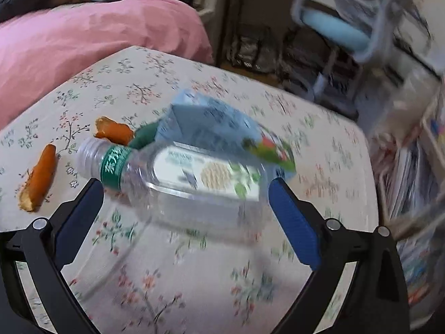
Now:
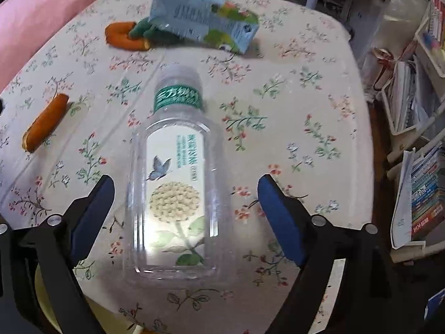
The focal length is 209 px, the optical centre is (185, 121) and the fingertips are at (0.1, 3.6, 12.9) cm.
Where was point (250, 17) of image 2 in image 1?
[288, 159]
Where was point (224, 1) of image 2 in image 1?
[261, 134]
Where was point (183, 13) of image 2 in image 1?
[203, 139]
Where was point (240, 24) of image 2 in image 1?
[272, 167]
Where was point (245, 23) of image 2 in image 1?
[278, 166]
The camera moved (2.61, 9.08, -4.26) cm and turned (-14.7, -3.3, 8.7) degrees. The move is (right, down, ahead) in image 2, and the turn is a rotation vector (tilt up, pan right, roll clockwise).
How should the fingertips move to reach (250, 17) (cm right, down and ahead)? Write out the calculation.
In image 1: (288, 159)
Lens distortion: too large to triangulate
Estimated depth ≈ 19.8 cm
Right of the camera ≈ 7.1 cm
Down from the camera ≈ -11.3 cm
From the fingertips = (right, down, depth) - fingertips = (7.1, -11.3, 19.8) - (0.1, 3.6, 12.9) = (7.0, -14.9, 6.9) cm
Between the fingers? no
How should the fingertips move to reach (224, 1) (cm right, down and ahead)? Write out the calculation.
In image 1: (261, 134)
Lens distortion: too large to triangulate
Estimated depth ≈ 19.8 cm
Right of the camera ≈ 4.3 cm
Down from the camera ≈ -13.1 cm
From the fingertips = (right, down, depth) - fingertips = (4.3, -13.1, 19.8) - (0.1, 3.6, 12.9) = (4.2, -16.7, 6.9) cm
Between the fingers? no
